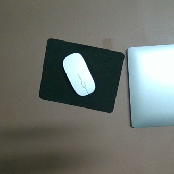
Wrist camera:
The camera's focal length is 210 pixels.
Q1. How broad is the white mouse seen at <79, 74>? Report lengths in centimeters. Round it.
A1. 6 cm.

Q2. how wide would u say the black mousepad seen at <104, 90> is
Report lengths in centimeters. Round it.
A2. 21 cm.

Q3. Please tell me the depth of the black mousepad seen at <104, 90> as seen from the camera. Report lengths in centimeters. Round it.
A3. 55 cm.

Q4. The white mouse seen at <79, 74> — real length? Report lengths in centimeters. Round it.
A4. 11 cm.

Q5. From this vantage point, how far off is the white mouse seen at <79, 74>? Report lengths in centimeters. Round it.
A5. 52 cm.

